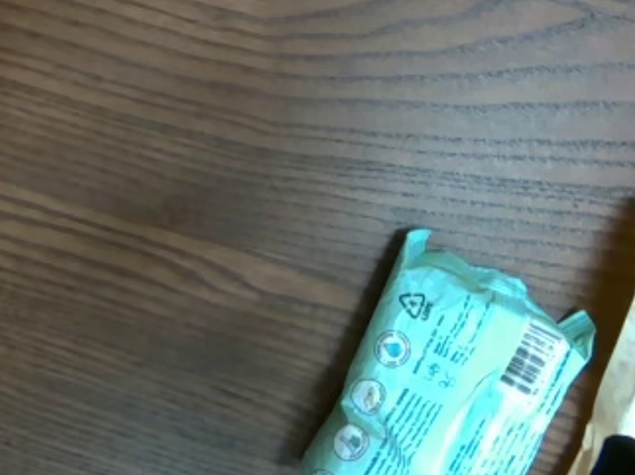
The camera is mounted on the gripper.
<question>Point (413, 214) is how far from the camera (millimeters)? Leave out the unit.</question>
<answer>250</answer>
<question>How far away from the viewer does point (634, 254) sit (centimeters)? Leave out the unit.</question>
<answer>25.1</answer>
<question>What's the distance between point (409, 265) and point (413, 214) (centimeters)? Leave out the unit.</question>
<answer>2.6</answer>
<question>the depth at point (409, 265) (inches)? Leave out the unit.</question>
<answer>9.1</answer>
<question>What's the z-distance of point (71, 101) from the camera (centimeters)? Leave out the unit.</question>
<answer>24.5</answer>
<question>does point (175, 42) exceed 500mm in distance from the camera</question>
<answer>no</answer>
